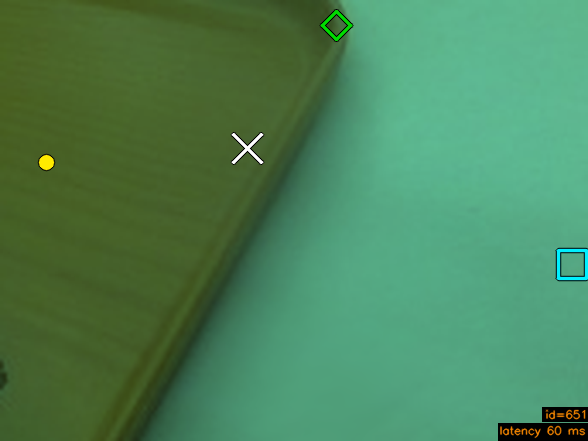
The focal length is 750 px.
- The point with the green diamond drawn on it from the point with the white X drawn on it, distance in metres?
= 0.041
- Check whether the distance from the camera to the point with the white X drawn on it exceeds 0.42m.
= no
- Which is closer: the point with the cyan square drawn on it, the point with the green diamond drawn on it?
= point with the cyan square drawn on it
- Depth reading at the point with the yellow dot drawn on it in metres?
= 0.169
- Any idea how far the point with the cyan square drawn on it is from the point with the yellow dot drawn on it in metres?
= 0.117
